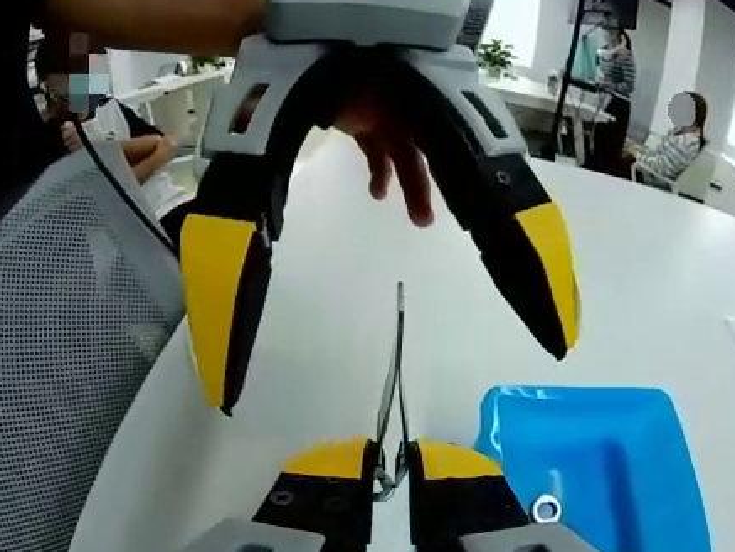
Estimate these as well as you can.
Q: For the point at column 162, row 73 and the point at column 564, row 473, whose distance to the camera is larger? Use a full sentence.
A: Of the point at column 162, row 73 and the point at column 564, row 473, the one with the larger depth is the point at column 162, row 73.
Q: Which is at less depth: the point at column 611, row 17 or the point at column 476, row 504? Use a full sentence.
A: Of the point at column 611, row 17 and the point at column 476, row 504, the shallower in depth is the point at column 476, row 504.
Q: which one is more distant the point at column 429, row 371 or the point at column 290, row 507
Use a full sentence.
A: Depth comparison of the point at column 429, row 371 and the point at column 290, row 507: the farther is the point at column 429, row 371.
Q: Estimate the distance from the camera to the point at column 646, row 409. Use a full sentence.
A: Seen from the camera, the point at column 646, row 409 lies at a depth of 0.151 metres.
